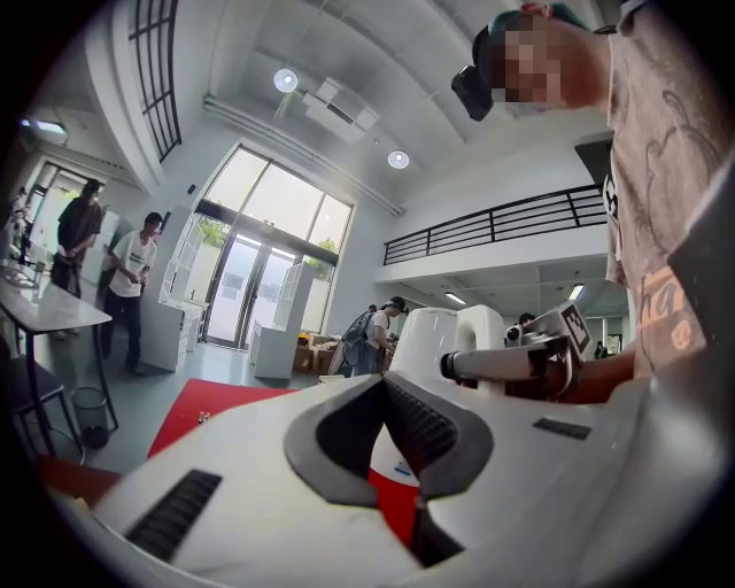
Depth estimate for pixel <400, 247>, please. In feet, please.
around 13.8 ft
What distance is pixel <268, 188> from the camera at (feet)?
around 9.8 ft
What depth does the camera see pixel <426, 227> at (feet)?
around 12.0 ft
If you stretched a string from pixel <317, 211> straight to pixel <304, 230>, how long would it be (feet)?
around 1.8 ft
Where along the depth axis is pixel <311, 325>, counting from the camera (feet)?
around 11.4 ft
